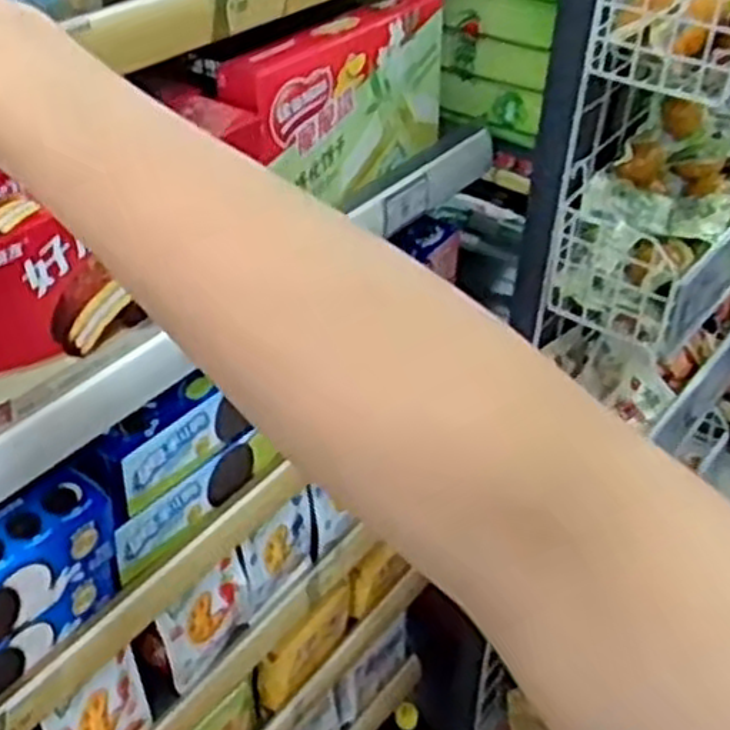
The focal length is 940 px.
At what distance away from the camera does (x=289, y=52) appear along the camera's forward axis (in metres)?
0.610

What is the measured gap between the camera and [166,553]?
27.35 inches

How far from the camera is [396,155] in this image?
0.754 metres

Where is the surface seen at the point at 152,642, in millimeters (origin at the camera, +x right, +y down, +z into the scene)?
(-175, 224, 776)

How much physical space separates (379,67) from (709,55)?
222mm

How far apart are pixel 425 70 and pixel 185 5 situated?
0.855 ft

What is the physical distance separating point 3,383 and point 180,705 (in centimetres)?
43.2

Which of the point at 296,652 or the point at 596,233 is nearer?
the point at 596,233

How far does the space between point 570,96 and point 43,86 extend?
564 mm

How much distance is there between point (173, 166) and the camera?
0.257 metres

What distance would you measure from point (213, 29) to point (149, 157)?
0.347 m

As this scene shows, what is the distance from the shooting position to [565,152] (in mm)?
770

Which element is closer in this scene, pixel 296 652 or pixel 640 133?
pixel 640 133

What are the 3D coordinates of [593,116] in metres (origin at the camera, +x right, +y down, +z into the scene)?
(0.185, -0.205, 0.781)

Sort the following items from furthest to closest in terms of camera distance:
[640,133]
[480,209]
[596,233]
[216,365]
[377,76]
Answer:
[480,209]
[640,133]
[596,233]
[377,76]
[216,365]

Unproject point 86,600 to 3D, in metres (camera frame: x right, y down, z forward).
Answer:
(-0.188, 0.157, 0.631)

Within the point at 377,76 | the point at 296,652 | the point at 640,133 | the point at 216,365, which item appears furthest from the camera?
the point at 296,652

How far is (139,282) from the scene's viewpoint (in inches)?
10.70

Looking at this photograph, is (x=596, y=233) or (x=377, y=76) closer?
(x=377, y=76)

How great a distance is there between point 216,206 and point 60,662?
474 millimetres

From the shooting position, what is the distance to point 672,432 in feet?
4.204

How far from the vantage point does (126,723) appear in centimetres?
75.0

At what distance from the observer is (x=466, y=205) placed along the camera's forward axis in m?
1.097
